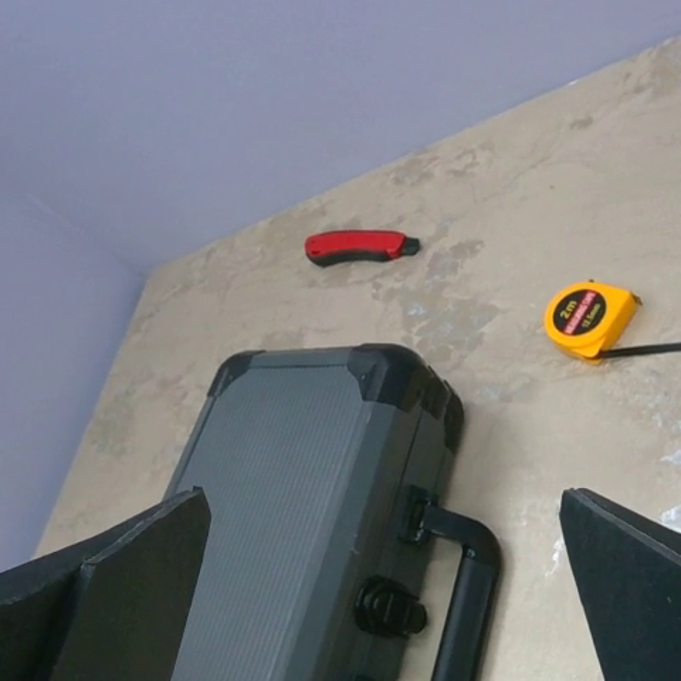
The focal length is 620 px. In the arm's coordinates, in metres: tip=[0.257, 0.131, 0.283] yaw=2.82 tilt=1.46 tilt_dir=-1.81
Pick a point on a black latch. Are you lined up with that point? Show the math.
Black latch: pixel (389, 610)
Spot straight below the gripper: below the image
Error right in the image ≈ -0.147 m
Error up in the image ≈ 0.053 m
Image right, in the arm's axes = (cos(yaw), sin(yaw)) = (cos(2.82), sin(2.82)) = (-0.949, 0.316)
Image up, in the arm's axes = (-sin(yaw), cos(yaw)) = (-0.316, -0.949)
Move = error right · image right + error up · image up = -0.147 · (-0.949, 0.316) + 0.053 · (-0.316, -0.949) = (0.123, -0.097) m
New position = tip + move = (0.257, 0.131) + (0.123, -0.097) = (0.380, 0.034) m
Distance to move = √(0.123² + (-0.097)²) = 0.157 m
Lined up (within 0.02 m)? 0.157 ≥ 0.02, so no
